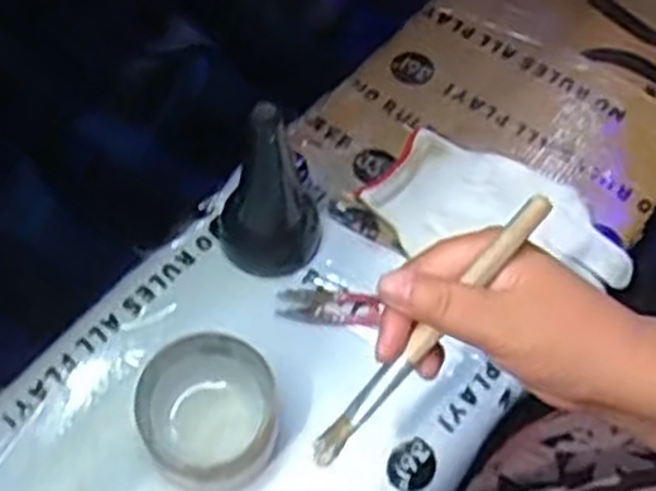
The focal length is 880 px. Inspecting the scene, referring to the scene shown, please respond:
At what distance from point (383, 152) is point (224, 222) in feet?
0.461

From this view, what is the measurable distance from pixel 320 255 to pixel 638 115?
285 mm

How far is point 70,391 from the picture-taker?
22.00 inches

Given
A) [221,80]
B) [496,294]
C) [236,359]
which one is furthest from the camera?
[221,80]

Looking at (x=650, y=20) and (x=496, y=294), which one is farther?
(x=650, y=20)

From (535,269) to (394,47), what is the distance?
376 millimetres

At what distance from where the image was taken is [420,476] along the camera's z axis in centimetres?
54.6

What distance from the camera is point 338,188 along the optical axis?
0.649 meters

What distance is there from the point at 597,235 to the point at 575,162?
71mm

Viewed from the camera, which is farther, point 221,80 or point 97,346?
point 221,80

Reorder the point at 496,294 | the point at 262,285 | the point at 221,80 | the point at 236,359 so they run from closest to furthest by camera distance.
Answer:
the point at 496,294 → the point at 236,359 → the point at 262,285 → the point at 221,80

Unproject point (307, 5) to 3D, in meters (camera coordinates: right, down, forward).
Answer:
(-0.017, -0.206, 0.752)

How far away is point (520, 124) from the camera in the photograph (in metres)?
0.690

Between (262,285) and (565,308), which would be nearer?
(565,308)

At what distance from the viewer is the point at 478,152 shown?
0.655 m

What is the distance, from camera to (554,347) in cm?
37.5

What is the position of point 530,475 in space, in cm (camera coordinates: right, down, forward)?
(13.9, 15.8, 60.8)

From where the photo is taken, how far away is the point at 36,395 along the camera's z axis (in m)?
0.557

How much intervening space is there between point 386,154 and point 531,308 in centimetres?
31.0

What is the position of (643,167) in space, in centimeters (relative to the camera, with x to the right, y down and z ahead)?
(24.2, -6.0, 67.6)

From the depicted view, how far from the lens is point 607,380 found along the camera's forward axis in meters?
0.377

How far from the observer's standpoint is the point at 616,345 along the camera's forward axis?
1.252 feet
